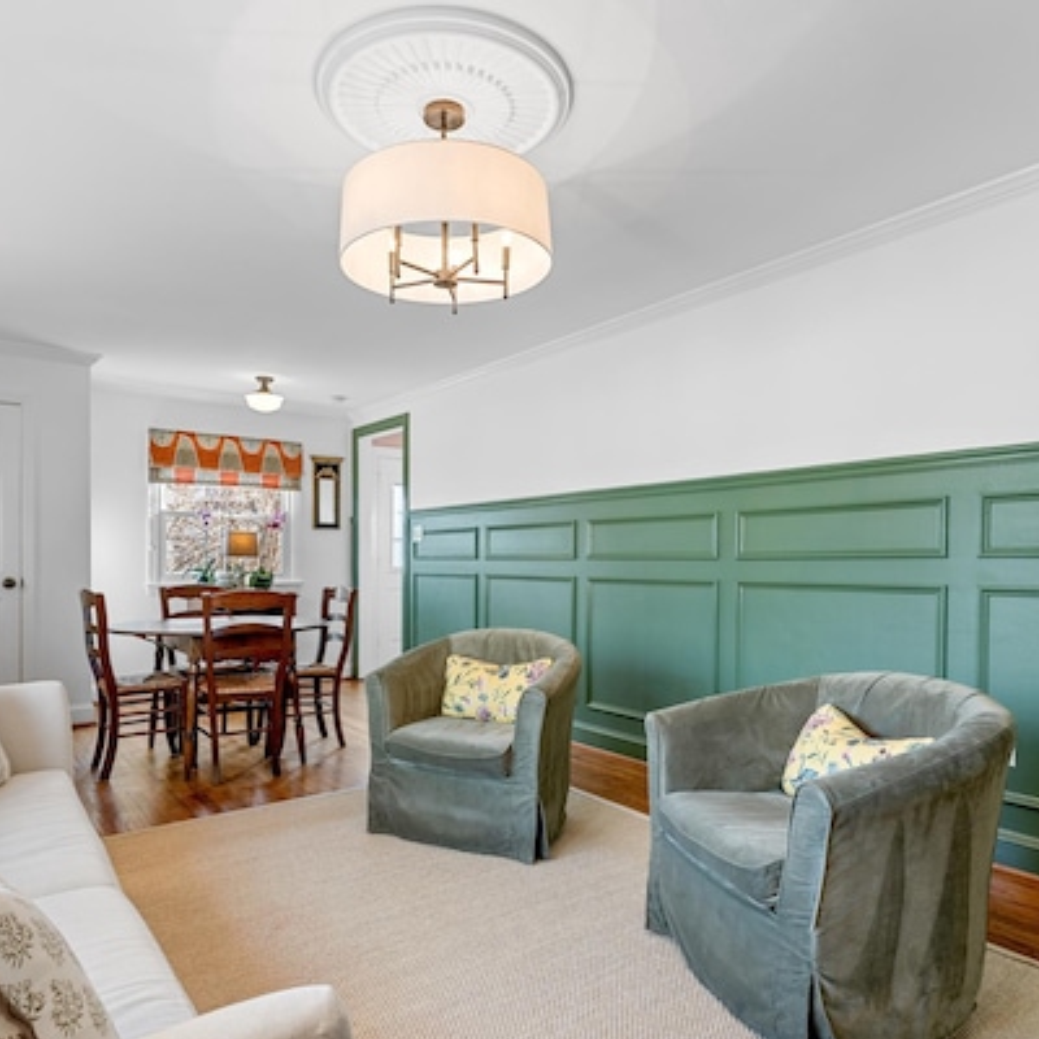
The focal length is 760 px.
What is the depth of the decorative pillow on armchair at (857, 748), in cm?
206.4
